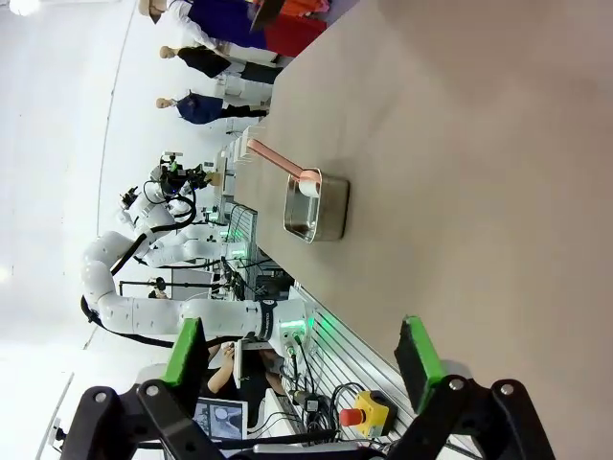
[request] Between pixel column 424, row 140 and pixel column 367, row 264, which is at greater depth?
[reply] pixel column 367, row 264
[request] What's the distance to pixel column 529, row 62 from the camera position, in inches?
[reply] 9.8
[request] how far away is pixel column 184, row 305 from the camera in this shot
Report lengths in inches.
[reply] 39.1
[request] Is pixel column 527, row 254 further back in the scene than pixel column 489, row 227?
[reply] No.
